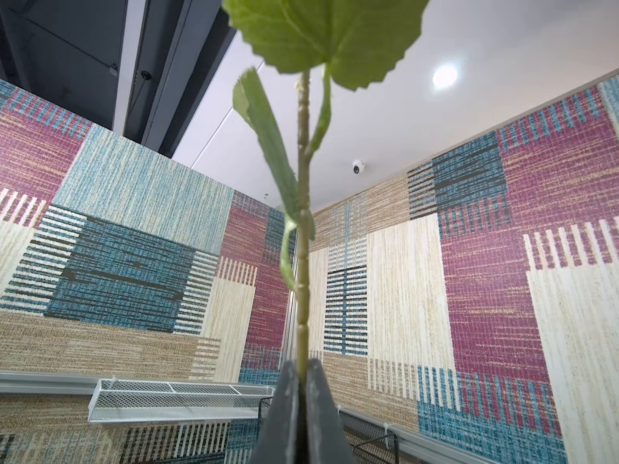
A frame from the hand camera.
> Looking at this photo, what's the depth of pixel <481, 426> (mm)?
447 mm.
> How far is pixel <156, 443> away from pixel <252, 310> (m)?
0.361 m.
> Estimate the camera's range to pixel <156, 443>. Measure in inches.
23.6 in.
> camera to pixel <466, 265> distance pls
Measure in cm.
52.4 cm.
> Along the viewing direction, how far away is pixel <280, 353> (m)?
0.851 m.
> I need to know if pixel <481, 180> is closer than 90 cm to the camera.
Yes.
